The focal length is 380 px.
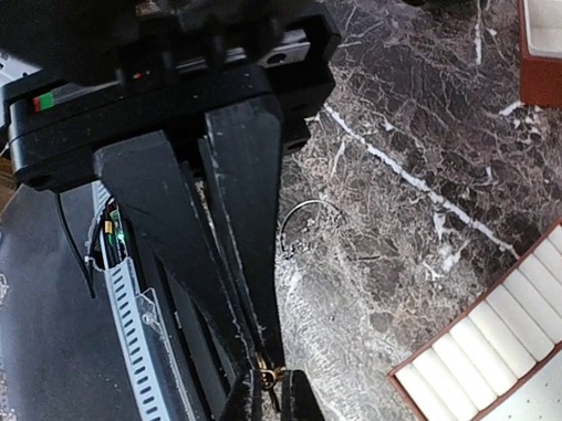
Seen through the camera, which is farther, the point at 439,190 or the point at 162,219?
the point at 439,190

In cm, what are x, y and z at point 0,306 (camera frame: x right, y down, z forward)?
(-50.9, 18.2, 54.7)

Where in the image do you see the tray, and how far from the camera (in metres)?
[545,371], 0.177 metres

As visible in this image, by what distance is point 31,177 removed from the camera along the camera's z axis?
8.4cm

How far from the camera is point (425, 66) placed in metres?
0.31

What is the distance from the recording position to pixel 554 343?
18.1 cm

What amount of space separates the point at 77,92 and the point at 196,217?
0.04 meters

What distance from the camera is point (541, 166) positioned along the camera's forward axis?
9.26 inches

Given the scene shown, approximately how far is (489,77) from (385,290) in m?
0.20

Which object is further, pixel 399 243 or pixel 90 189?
pixel 90 189

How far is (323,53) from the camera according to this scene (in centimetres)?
10.9

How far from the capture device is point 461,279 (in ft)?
0.80

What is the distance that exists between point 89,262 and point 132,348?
0.14 meters

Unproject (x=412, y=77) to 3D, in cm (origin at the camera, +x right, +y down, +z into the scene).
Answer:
(11.8, -11.7, 31.2)

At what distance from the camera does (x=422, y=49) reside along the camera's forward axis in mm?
315

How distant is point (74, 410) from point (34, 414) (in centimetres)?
11.8

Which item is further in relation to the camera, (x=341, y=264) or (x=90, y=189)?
(x=90, y=189)

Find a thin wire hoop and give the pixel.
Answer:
[308, 220]

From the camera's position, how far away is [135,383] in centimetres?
34.5
